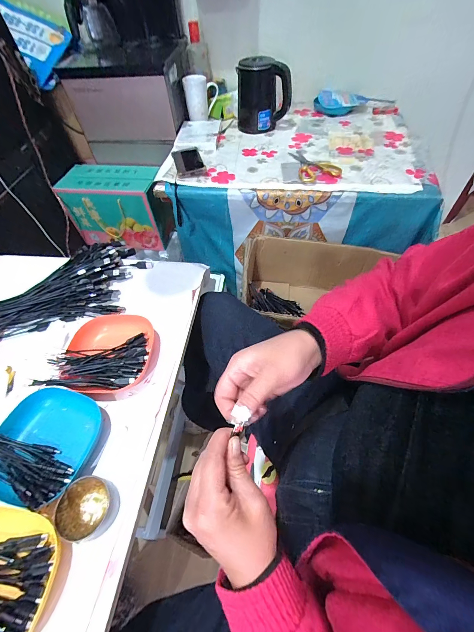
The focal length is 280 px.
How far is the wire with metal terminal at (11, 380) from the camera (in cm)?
46.3
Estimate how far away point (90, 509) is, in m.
0.32
